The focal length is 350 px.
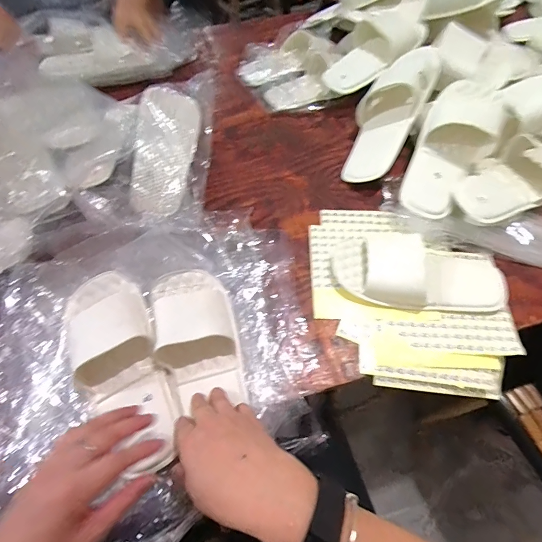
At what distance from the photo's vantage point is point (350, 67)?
0.682 meters

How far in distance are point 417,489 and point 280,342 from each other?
0.775m

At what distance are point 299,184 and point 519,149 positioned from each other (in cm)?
35.9

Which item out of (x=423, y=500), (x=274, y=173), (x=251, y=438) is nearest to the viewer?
(x=251, y=438)

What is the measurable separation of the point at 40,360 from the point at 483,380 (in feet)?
1.797

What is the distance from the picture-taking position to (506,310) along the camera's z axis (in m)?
0.474

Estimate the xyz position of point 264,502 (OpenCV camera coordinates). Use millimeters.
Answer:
(-5, 167, 253)

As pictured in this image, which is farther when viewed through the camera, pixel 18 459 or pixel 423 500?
pixel 423 500

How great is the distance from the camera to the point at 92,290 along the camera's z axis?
455mm

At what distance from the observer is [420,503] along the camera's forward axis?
3.027 feet

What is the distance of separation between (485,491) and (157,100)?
120.5cm

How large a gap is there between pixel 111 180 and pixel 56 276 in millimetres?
183

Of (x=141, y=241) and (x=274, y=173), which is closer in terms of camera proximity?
(x=141, y=241)

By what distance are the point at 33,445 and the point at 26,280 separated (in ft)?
0.612

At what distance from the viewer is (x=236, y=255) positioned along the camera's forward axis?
0.517 metres

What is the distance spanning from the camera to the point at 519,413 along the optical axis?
24.71 inches

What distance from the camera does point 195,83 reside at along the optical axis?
0.627m

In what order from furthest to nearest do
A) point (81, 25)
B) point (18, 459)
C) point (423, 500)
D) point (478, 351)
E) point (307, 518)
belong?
1. point (423, 500)
2. point (81, 25)
3. point (478, 351)
4. point (18, 459)
5. point (307, 518)

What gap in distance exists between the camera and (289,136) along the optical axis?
2.223ft

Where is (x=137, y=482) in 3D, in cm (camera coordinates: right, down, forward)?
(-11.9, 18.9, 31.5)

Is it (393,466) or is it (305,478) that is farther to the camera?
(393,466)

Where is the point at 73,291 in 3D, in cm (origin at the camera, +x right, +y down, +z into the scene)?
(-26.5, 2.8, 47.4)

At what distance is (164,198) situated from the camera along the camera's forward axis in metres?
0.550
